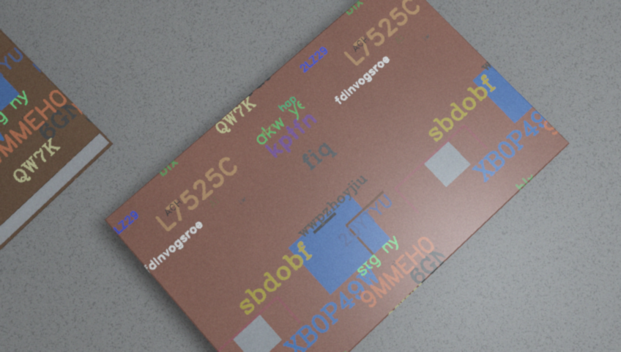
The photo places the point at <61, 89> at a depth of 436 millimetres.
In the real scene, the point at <353, 57> and the point at <489, 242> are separated by 141 millimetres, point to point.
From the lens, the point at <201, 342> is about 407 millimetres away.
The vector from the point at <21, 90> to the point at <61, 89> has a length of 33 millimetres.
The point at <374, 266> lies at a distance from the point at <201, 342> of about 114 millimetres.
From where the picture was taken, the point at <39, 105> is about 404 millimetres away.
The point at <489, 242> has a depth from the camera of 418 millimetres.
